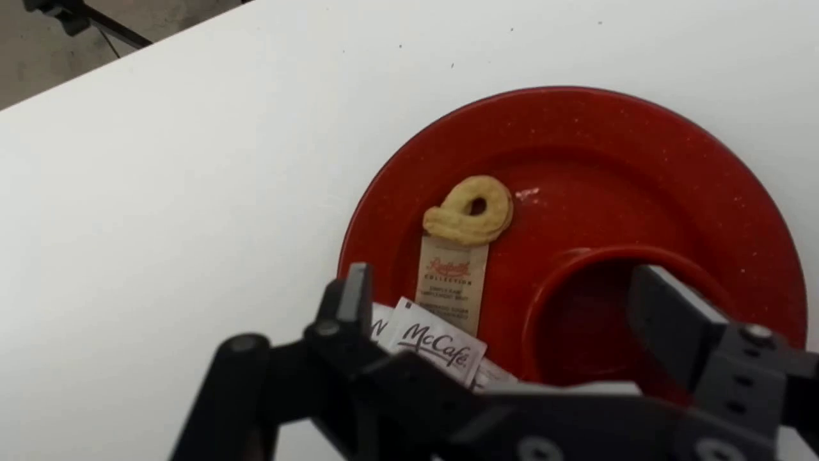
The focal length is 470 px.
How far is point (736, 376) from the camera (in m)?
0.09
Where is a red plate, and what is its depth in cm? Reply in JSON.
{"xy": [621, 178], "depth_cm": 28.0}
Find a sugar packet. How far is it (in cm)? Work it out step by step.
Location: (422, 333)
Edge pixels: (389, 321), (477, 366)
Size in the image = √((477 − 389)² + (366 − 321)²) = 99 px
Physical size ≈ 6.4 cm
Depth = focal length × physical size ÷ size in the image = 470 × 6.4 ÷ 99 = 30.4 cm
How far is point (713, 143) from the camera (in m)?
0.26
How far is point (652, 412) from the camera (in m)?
0.09
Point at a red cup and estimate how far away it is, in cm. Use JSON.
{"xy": [581, 344], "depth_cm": 29.2}
